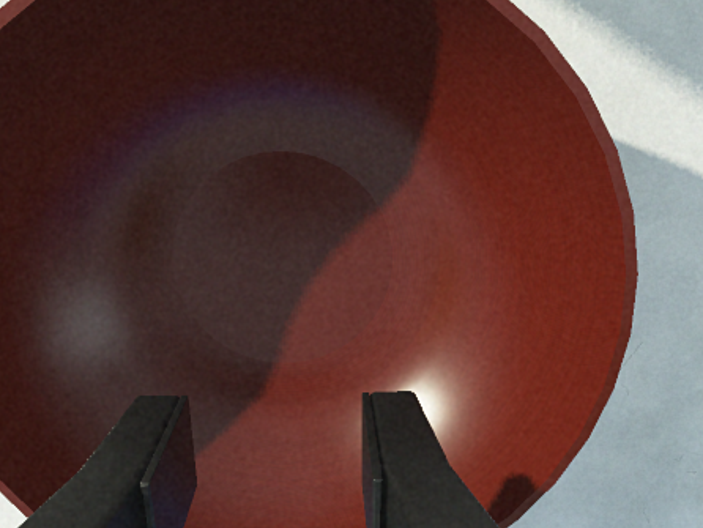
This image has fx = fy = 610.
the bowl located at (267,235) depth (from camera): 8 inches
pixel (426,175) range from camera: 8 inches
camera proximity pixel (342,316) vs pixel (528,180): Pixel (528,180)
3D distance between pixel (426,175) and the bowl located at (267,235): 2 inches
pixel (259,224) vs pixel (680,513) farther: Pixel (680,513)
estimated depth of pixel (215,494): 8 inches
d(pixel (437,265), pixel (215,494)): 4 inches
